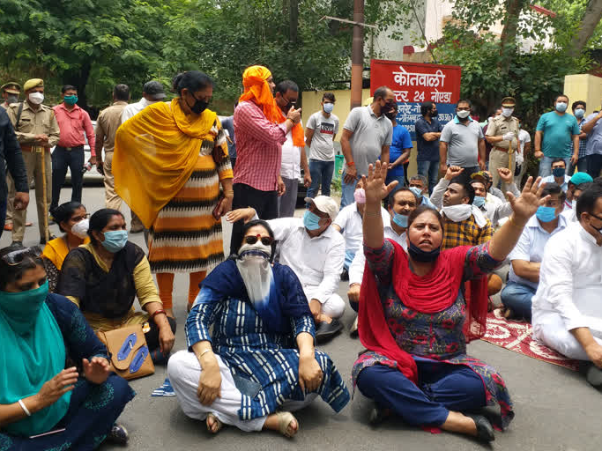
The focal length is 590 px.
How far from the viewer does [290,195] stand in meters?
6.76

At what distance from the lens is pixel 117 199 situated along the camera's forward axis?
25.2 ft

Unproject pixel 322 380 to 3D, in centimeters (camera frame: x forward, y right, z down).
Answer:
(321, 11, 84)

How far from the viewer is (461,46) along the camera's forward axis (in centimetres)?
1549

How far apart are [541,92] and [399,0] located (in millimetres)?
9153

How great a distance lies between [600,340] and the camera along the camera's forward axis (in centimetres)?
412

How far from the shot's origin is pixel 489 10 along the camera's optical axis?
1557cm

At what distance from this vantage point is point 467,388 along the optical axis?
3.20 m

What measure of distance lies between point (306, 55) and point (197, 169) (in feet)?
51.3

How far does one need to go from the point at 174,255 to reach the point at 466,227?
2.53 meters

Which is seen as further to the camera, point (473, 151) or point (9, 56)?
point (9, 56)

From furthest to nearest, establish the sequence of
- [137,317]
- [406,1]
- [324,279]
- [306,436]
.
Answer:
[406,1] > [324,279] > [137,317] > [306,436]

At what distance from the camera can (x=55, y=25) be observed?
1643cm

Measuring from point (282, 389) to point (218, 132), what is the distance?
2.37m

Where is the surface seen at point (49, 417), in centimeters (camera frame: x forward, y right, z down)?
(273, -115, 88)

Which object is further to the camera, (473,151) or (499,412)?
(473,151)

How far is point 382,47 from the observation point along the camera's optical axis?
24.6 meters

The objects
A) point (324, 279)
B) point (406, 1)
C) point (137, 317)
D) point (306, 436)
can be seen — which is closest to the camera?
point (306, 436)

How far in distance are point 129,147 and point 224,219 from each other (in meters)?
5.02

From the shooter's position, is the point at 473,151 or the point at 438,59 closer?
the point at 473,151

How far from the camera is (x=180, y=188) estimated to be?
4654 mm

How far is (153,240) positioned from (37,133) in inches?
145

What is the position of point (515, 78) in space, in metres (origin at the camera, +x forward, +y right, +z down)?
(14.63, 5.31, -3.64)
